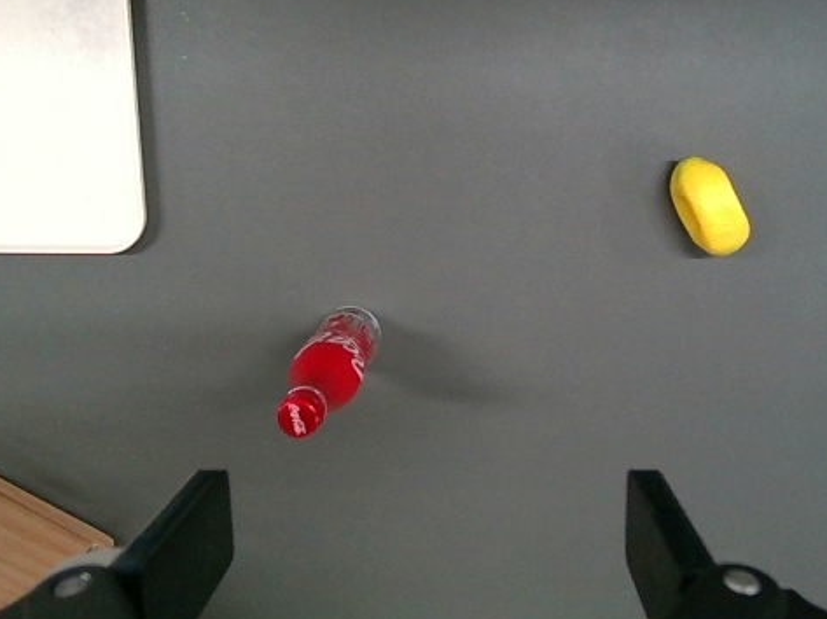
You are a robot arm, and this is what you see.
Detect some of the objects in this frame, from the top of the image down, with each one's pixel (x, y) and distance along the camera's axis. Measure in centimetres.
- yellow toy: [707, 203], 53.4 cm
- red soda bottle: [326, 373], 46.8 cm

